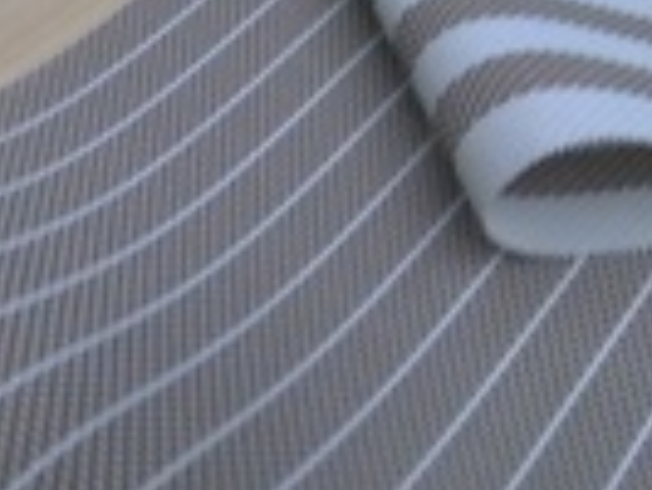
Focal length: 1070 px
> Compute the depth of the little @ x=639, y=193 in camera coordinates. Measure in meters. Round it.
Approx. 0.23 m.
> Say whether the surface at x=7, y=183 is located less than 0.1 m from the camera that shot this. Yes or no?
No.
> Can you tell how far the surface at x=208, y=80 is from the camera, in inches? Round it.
Approx. 9 in.
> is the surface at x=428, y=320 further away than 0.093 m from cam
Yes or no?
Yes.
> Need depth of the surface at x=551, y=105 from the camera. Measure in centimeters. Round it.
Approx. 21 cm.
